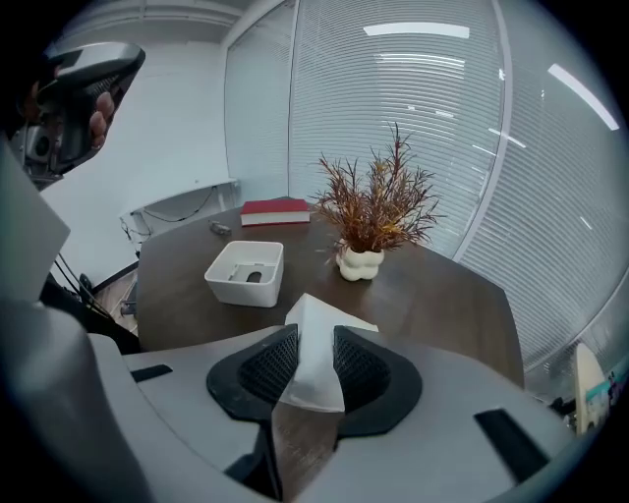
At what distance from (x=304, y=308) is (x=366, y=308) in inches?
7.56

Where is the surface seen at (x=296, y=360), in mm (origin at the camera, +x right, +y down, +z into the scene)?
(-14, 79, 94)

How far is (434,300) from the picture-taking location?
11.09 inches

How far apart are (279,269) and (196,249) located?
1.055ft

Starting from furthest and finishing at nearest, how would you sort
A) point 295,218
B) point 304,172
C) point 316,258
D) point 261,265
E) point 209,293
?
point 304,172 > point 295,218 > point 316,258 > point 261,265 > point 209,293

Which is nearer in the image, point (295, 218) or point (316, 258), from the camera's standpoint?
point (316, 258)

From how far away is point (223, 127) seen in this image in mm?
1171

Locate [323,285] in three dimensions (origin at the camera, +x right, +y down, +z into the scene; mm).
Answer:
(19, 73, 310)

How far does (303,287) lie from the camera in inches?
11.90

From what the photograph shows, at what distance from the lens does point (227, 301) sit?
0.788 ft

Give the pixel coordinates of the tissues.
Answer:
[315, 359]

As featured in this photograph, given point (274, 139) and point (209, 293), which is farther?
point (274, 139)

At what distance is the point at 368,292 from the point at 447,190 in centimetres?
53.1

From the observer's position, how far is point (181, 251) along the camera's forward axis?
0.367 m

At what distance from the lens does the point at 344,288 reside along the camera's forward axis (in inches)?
12.09

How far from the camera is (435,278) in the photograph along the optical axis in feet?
1.131

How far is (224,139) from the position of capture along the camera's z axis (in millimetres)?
1253

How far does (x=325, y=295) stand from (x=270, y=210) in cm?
38.9
